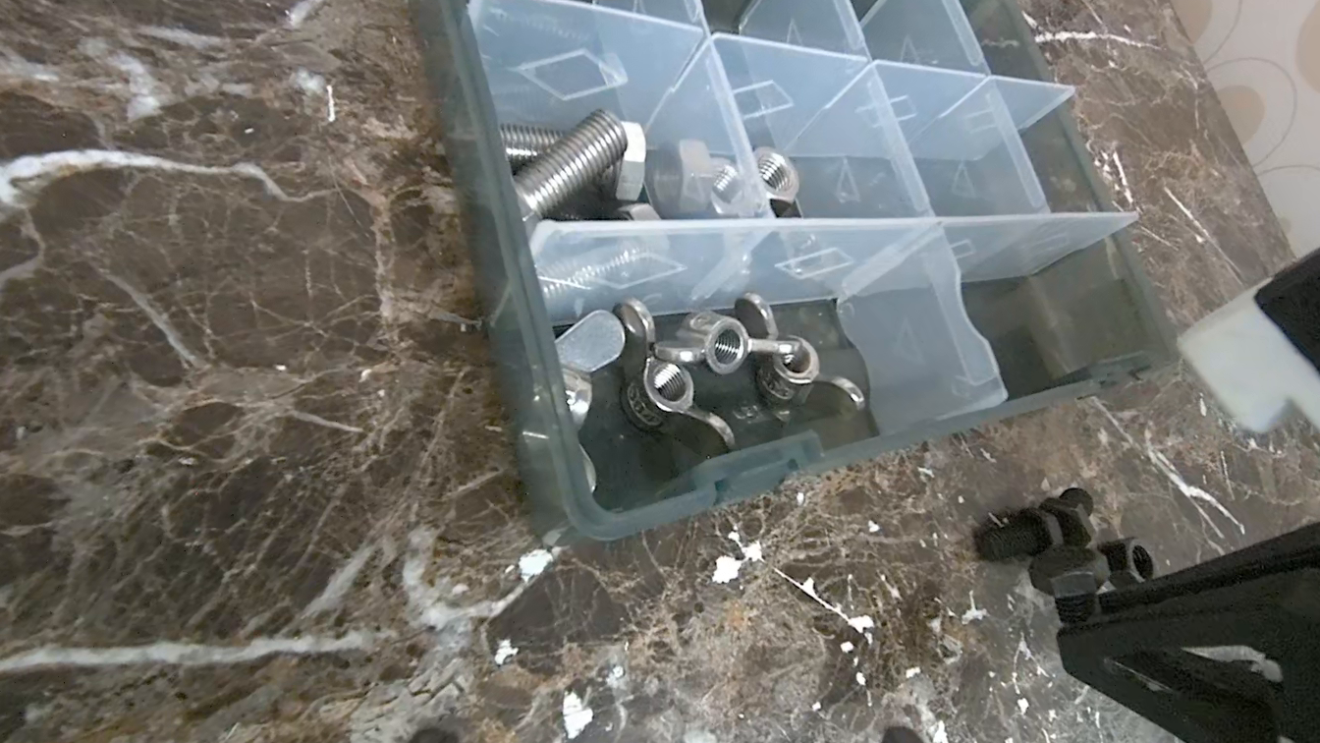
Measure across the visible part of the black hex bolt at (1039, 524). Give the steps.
Real size ≈ 4.9 cm
Opposite edges: (975, 538), (1089, 514)
Apparent size = √((1089 - 975)² + (538 - 514)²) = 116 px
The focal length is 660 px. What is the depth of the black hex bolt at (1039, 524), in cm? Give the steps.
Distance from the camera = focal length × real size / apparent size = 660 × 4.9 / 116 = 27.9 cm
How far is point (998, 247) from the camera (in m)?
0.278
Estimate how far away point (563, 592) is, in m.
0.188
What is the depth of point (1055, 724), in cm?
25.8
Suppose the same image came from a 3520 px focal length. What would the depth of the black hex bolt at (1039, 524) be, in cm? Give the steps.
Distance from the camera = focal length × real size / apparent size = 3520 × 4.9 / 116 = 148.7 cm
